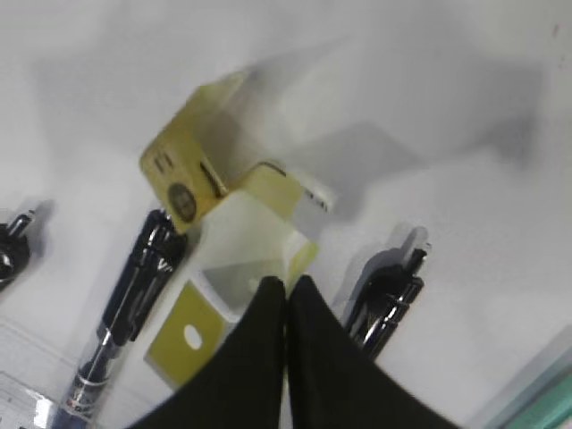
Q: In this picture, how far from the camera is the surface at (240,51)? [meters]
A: About 0.132 m.
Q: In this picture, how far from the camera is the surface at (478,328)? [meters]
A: About 0.154 m.
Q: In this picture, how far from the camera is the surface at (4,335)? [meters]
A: About 0.163 m.
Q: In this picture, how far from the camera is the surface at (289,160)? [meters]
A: About 0.140 m.
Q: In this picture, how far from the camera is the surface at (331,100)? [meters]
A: About 0.134 m.
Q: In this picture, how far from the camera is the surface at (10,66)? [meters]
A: About 0.136 m.
